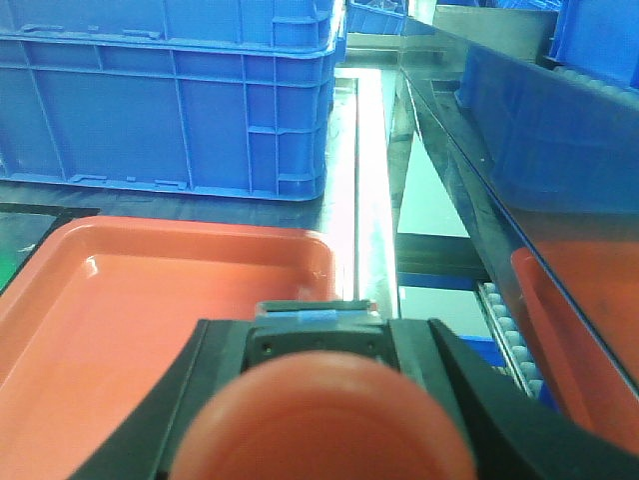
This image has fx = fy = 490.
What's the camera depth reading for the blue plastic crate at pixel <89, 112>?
About 496 mm.
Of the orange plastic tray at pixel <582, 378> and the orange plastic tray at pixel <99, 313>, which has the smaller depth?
The orange plastic tray at pixel <582, 378>.
